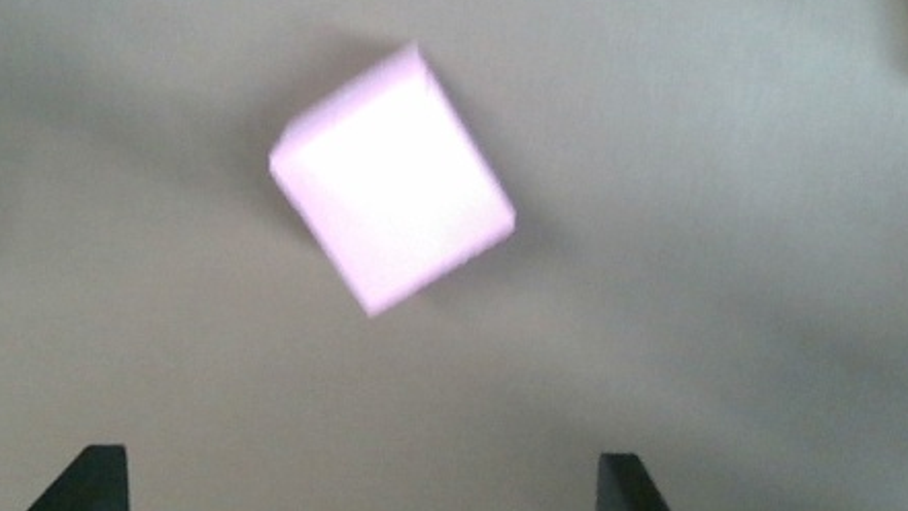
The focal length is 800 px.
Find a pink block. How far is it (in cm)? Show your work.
Location: (381, 172)
Opposite edges: (313, 231), (468, 134)
Apparent size = sqrt((468 - 313)^2 + (231 - 134)^2) = 183 px
Real size ≈ 6.1 cm
Depth = focal length * real size / apparent size = 800 * 6.1 / 183 = 26.7 cm
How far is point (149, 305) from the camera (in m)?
0.334
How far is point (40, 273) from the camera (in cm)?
33.0
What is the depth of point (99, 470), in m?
0.137
